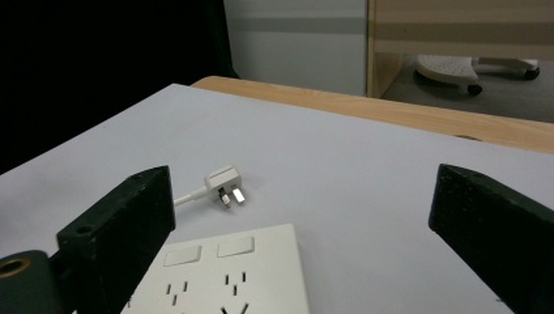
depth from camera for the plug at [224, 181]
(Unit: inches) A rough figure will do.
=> It's about 11 inches away.
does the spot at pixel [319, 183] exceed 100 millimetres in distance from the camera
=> yes
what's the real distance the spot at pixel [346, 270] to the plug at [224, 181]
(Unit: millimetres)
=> Looks like 140 millimetres.
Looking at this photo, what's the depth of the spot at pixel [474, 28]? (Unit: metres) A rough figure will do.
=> Somewhere near 1.12 metres.
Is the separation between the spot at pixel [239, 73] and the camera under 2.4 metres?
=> yes
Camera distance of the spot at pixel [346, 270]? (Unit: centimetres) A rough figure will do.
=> 22 centimetres from the camera.
